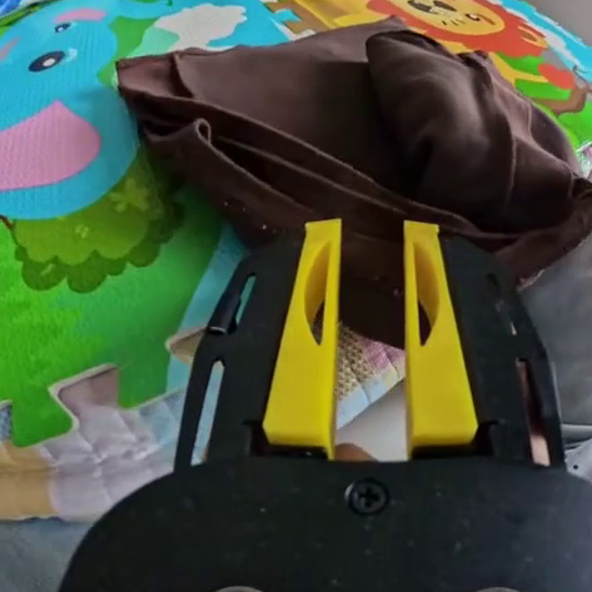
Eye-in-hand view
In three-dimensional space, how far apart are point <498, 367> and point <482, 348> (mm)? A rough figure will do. 6 millimetres
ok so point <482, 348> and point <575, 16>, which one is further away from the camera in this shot point <575, 16>
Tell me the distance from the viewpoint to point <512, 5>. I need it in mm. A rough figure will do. 652 millimetres
